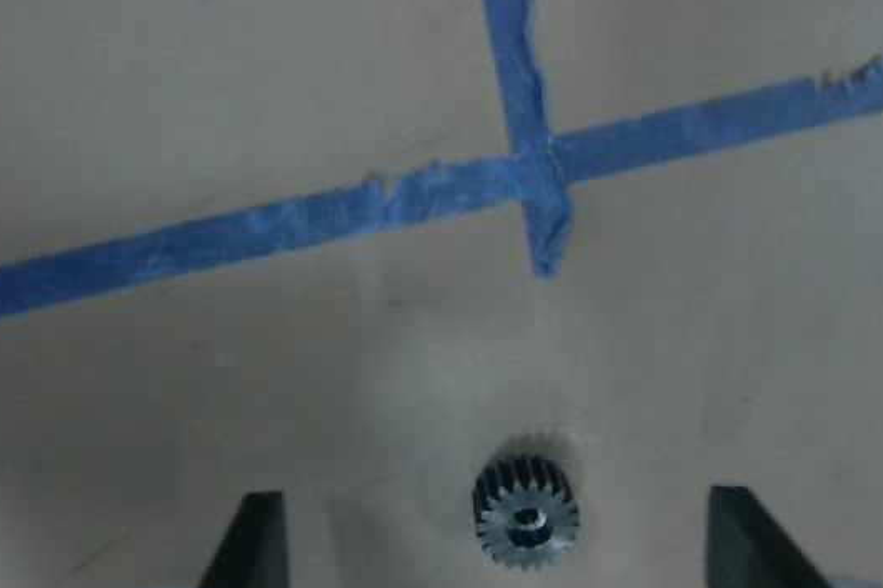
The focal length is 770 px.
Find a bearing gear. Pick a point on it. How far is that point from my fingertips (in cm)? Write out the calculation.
Where the fingertips would meet: pixel (492, 513), depth ≈ 16.0 cm
Bearing gear: pixel (525, 512), depth ≈ 16.2 cm
Forward = object depth - fingertip depth = 16.2 - 16.0 = 0.2 cm
Right of the fingertips ≈ 0.7 cm
Down from the fingertips ≈ 0.1 cm
Straight-line distance = sqrt(forward^2 + right^2 + down^2) = sqrt(0.2^2 + 0.7^2 + 0.1^2) = 0.7 cm
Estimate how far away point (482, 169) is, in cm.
14.9
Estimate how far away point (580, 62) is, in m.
0.144
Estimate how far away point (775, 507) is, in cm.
17.3
